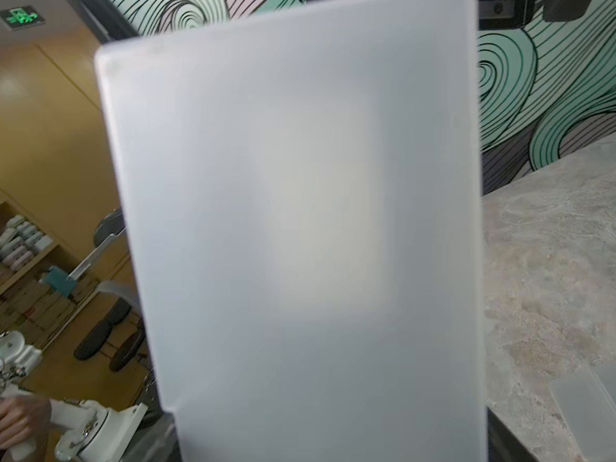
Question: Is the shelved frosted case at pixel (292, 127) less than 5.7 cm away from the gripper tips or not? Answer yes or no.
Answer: No.

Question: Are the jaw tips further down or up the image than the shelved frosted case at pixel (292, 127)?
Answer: Down.

